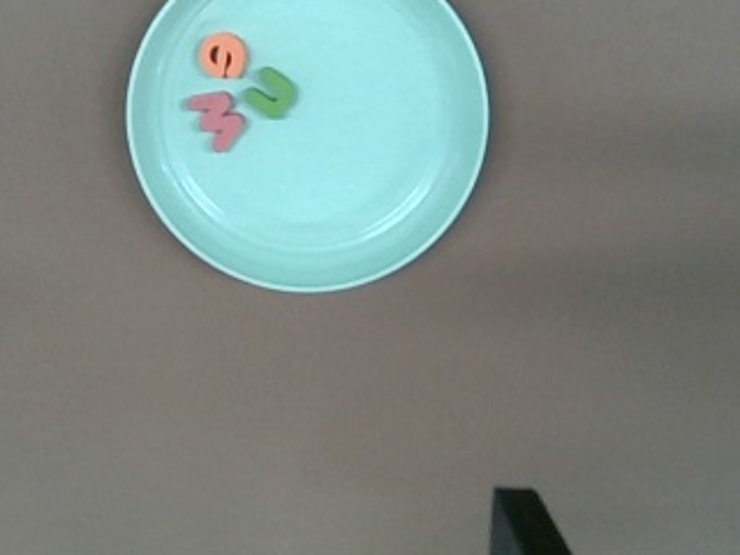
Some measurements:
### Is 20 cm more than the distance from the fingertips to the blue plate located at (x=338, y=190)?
No

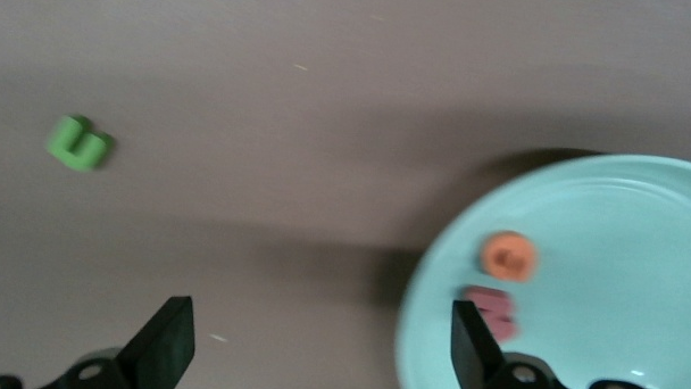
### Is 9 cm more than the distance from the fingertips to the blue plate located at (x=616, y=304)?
No

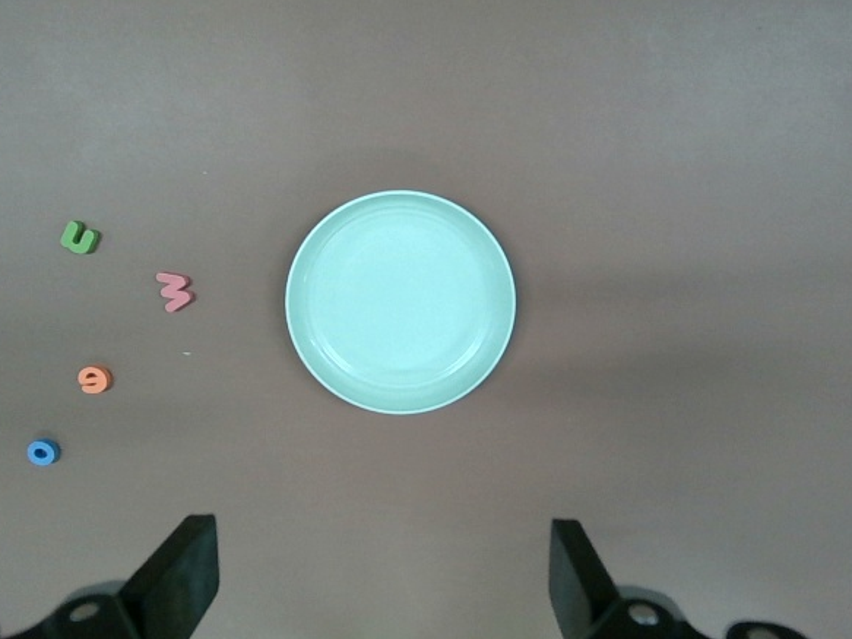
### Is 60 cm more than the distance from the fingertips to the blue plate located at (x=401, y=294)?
Yes

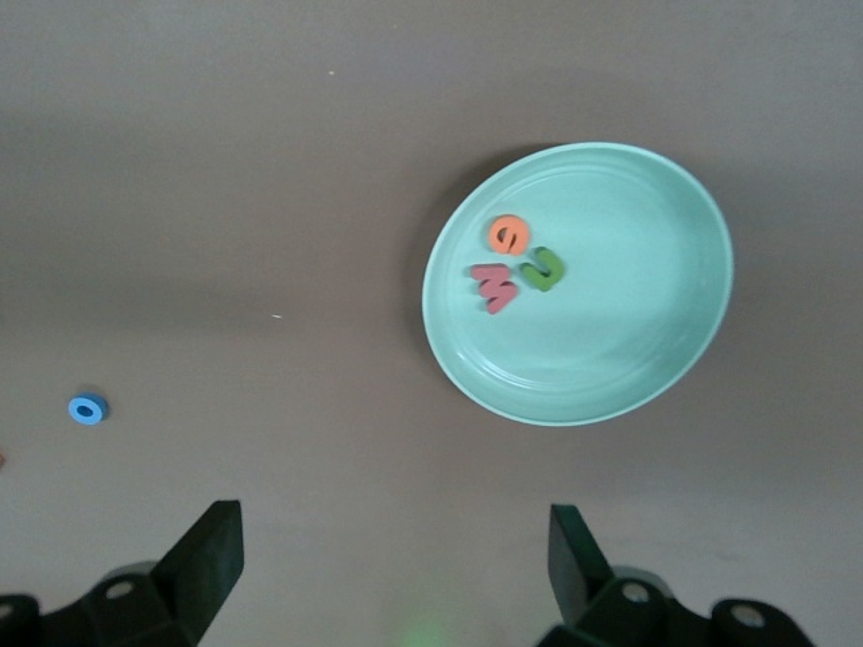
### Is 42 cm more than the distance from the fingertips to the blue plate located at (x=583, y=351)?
Yes

